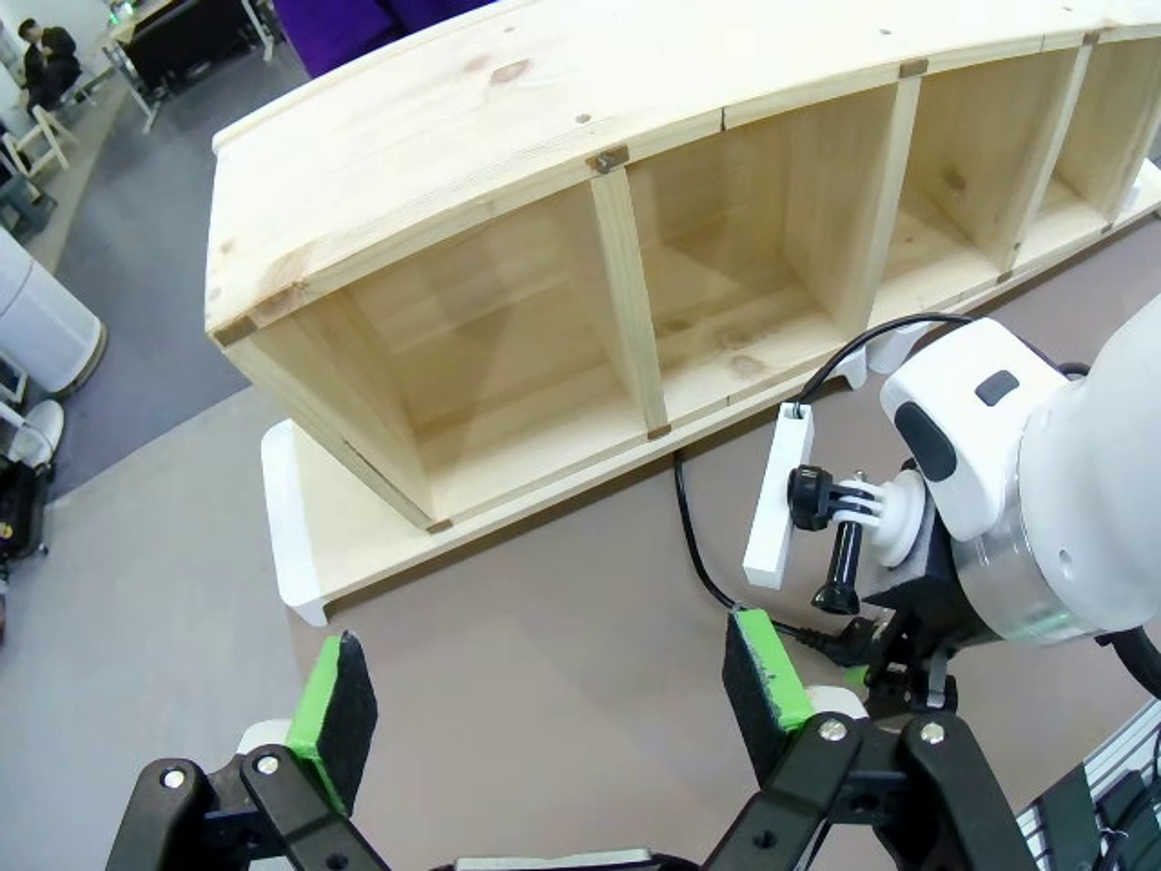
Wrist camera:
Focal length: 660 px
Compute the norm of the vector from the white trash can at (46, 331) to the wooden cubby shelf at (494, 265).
approx 1.67 metres

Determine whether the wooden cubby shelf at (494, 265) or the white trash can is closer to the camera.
That would be the wooden cubby shelf.

